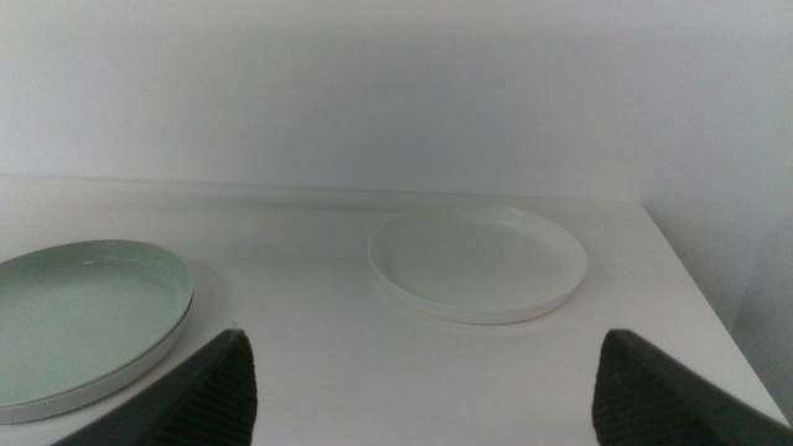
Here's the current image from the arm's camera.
the mint green bowl near [97, 295] distance along gripper axis:
0.29 m
the mint green bowl near [97, 295] lateral position vs fingertips:
0.24 m left
